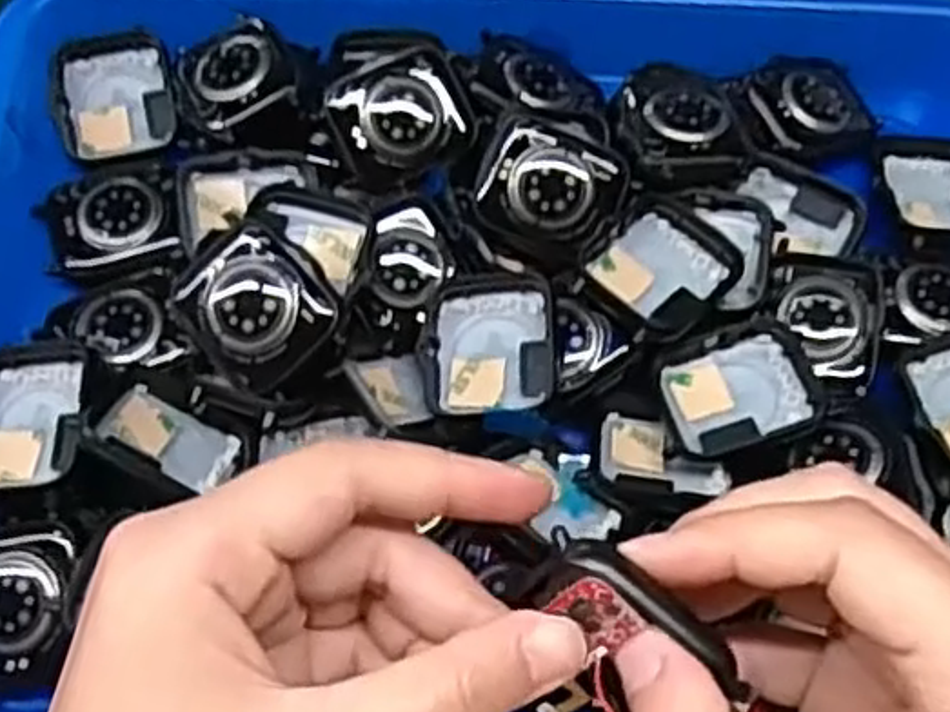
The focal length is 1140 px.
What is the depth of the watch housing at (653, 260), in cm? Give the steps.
Edge pixels: (705, 221), (621, 317)
Real size ≈ 3.6 cm
Size in pixels = √((705 − 621)² + (317 − 221)²) = 128 px
Distance from the camera = focal length × real size / size in pixels = 1140 × 3.6 / 128 = 32.1 cm
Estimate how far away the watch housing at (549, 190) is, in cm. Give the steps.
Edge pixels: (481, 157), (617, 221)
Real size ≈ 4.3 cm
Size in pixels = √((617 − 481)² + (221 − 157)²) = 150 px
Distance from the camera = focal length × real size / size in pixels = 1140 × 4.3 / 150 = 32.7 cm
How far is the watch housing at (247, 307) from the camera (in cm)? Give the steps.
Edge pixels: (205, 249), (309, 361)
Real size ≈ 4.0 cm
Size in pixels = √((309 − 205)² + (361 − 249)²) = 153 px
Distance from the camera = focal length × real size / size in pixels = 1140 × 4.0 / 153 = 29.8 cm
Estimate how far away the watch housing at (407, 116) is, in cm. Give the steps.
Edge pixels: (335, 152), (462, 89)
Real size ≈ 4.2 cm
Size in pixels = √((462 − 335)² + (152 − 89)²) = 142 px
Distance from the camera = focal length × real size / size in pixels = 1140 × 4.2 / 142 = 33.7 cm
